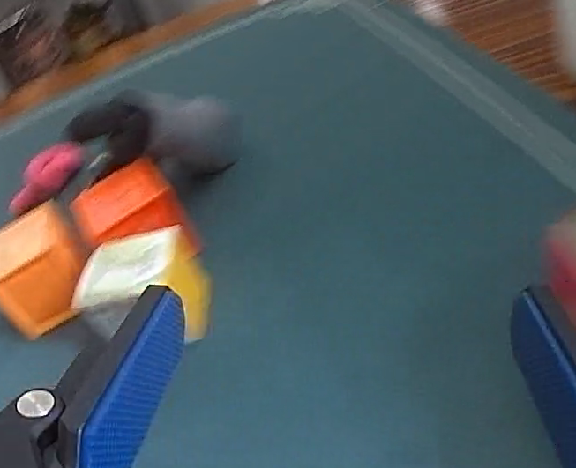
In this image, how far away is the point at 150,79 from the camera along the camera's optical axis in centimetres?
58.5

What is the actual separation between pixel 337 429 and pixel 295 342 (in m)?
0.055

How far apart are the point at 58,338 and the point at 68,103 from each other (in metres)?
0.399

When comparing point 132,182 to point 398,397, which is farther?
point 132,182

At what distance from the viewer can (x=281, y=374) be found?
0.254 meters

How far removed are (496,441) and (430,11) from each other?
437mm

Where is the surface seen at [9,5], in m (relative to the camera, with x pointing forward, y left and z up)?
(1.556, 0.976, 0.730)

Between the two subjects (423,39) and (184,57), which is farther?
(184,57)

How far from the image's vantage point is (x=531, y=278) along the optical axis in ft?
0.794

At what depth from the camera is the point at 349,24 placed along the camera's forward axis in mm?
522

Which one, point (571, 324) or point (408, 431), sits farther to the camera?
point (408, 431)

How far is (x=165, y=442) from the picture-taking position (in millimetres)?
245

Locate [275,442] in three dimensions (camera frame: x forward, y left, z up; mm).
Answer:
(229, 7, -93)

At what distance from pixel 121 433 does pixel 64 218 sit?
14.80 inches

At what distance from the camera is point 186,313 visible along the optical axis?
0.277 m

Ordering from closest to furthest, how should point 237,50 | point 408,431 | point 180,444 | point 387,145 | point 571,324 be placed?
point 571,324 < point 408,431 < point 180,444 < point 387,145 < point 237,50

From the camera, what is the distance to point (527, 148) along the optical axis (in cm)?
30.8

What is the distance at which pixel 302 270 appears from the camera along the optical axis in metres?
0.300

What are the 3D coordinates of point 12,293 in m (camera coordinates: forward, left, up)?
(0.305, 0.170, -0.042)

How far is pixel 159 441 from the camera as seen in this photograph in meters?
0.246

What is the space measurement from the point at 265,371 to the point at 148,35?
1.999 feet

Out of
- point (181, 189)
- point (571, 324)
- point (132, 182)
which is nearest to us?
point (571, 324)

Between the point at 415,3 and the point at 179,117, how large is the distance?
31.5cm
